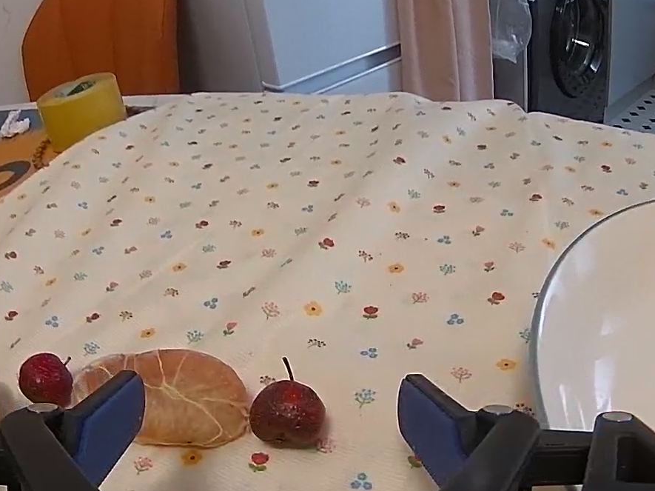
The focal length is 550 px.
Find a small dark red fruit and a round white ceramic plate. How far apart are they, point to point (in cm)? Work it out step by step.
Small dark red fruit: at (289, 413), depth ≈ 17.9 cm
Round white ceramic plate: at (654, 316), depth ≈ 18.3 cm
Gap in the image plane ≈ 15.1 cm
Depth gap = 18.3 - 17.9 = 0.4 cm
Distance = √(gap in the image plane² + depth gap²) = √(15.1² + 0.4²) = 15.1 cm
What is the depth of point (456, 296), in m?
0.24
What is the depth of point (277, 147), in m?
0.40
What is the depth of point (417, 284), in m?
0.25
